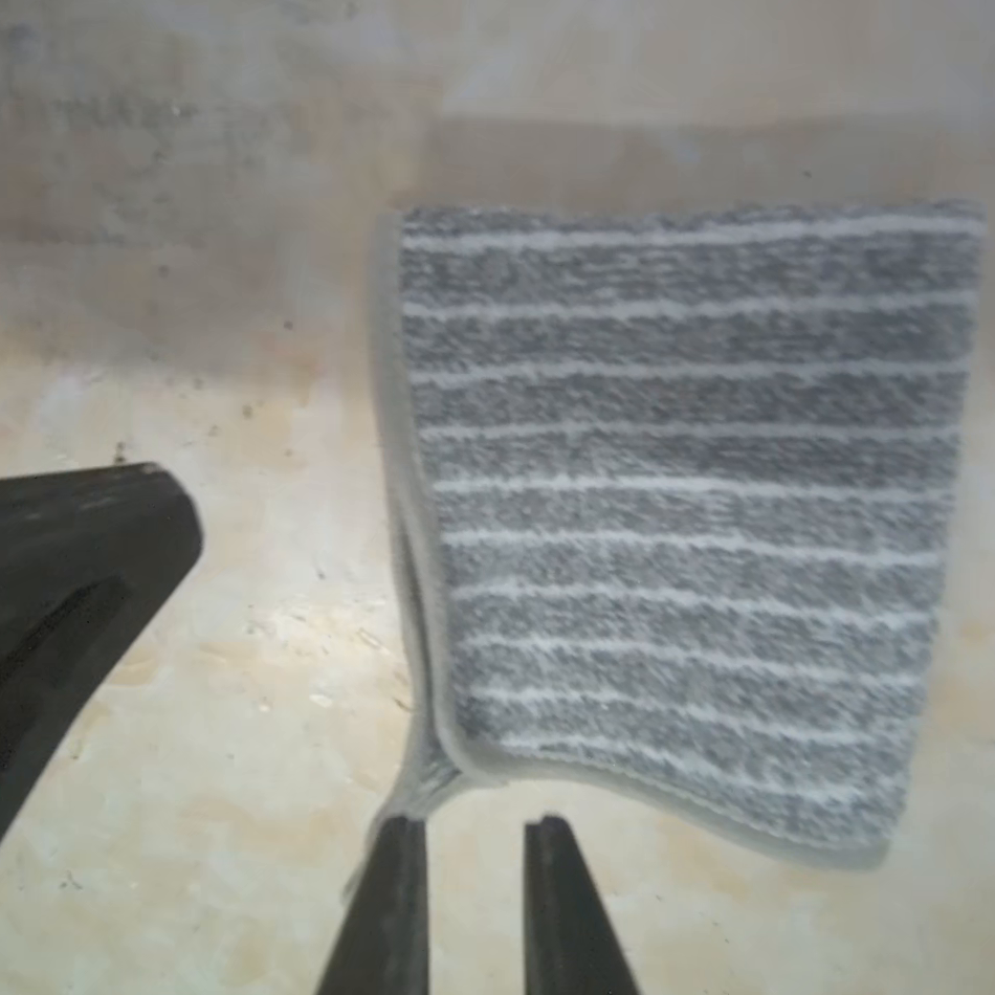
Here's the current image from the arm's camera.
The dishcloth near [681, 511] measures 12.4 cm across.
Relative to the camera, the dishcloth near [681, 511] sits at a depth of 15.5 cm.
